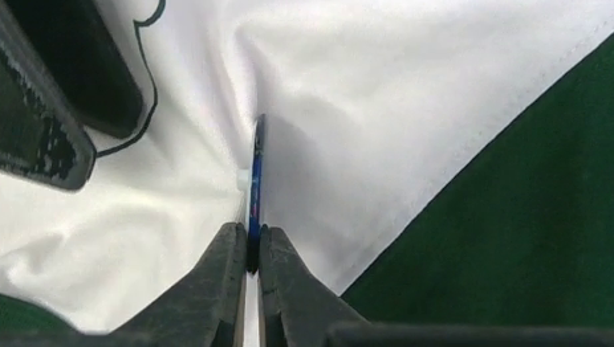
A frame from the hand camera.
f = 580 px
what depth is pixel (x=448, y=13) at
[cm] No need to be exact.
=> 15 centimetres
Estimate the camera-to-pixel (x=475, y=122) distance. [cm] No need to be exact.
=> 16 centimetres
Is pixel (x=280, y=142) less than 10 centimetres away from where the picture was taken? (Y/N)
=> N
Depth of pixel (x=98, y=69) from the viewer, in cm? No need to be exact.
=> 15 centimetres
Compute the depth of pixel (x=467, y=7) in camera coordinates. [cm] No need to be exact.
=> 15 centimetres
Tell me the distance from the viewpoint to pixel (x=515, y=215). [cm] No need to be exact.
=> 16 centimetres
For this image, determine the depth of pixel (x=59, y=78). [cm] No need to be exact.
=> 15 centimetres
